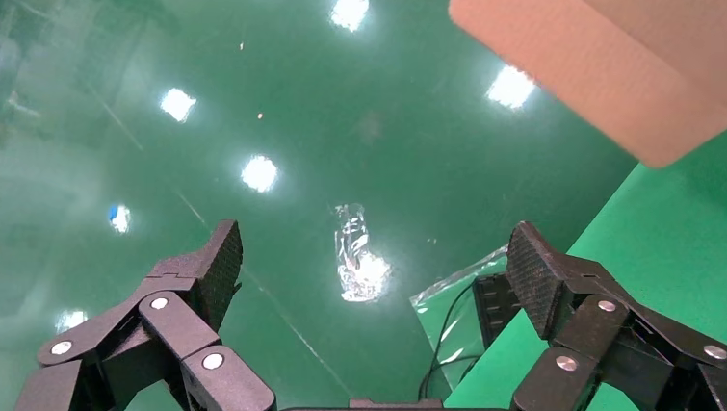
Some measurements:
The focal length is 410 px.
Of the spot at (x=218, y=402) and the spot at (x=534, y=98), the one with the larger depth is the spot at (x=534, y=98).
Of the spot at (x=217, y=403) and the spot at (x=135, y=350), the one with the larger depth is the spot at (x=135, y=350).
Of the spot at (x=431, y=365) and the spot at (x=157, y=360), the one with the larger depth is the spot at (x=431, y=365).
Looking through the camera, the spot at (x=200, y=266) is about 12.1 centimeters away.
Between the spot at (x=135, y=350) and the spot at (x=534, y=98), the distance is 30.4 centimeters.
